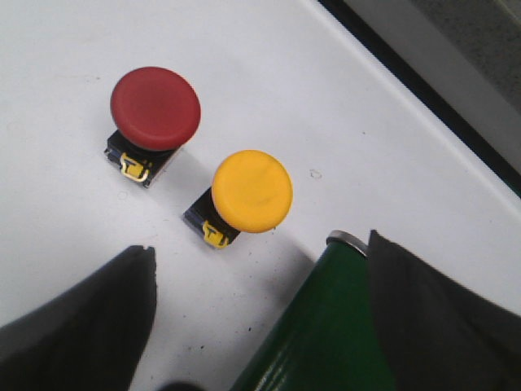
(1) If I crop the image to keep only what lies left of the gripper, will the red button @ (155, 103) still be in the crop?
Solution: Yes.
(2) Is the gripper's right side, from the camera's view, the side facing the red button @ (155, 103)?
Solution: No.
